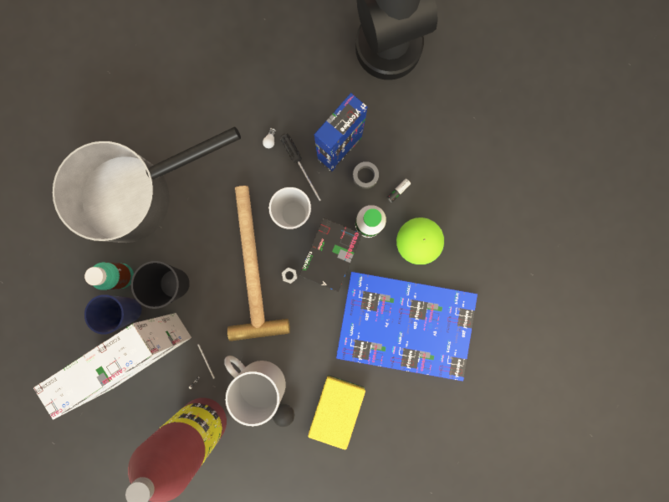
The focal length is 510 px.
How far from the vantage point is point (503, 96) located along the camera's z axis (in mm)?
970

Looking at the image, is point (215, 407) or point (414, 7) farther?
point (215, 407)

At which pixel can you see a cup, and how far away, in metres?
(289, 207), 0.957 metres

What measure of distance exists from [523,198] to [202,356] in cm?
66.4

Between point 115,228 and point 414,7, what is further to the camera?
point 115,228

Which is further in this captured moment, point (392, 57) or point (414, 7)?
point (392, 57)

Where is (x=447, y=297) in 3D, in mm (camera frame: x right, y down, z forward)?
(209, 85, 943)

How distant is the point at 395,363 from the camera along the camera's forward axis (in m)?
0.94

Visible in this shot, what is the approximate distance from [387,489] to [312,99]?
2.422ft

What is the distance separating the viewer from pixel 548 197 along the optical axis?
961 millimetres

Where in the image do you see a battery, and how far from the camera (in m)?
[399, 190], 0.947 m

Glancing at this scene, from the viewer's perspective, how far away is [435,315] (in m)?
0.94

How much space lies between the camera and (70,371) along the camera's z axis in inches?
29.31

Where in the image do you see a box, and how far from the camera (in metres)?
[340, 132], 0.783 metres

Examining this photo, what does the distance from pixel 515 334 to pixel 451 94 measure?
18.34 inches

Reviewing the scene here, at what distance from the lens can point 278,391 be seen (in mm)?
839

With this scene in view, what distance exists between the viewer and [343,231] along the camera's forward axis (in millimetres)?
776

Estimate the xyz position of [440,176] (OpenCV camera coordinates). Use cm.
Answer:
(19.9, -14.1, 96.3)

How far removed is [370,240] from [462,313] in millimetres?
216

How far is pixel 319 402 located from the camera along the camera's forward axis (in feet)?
3.02
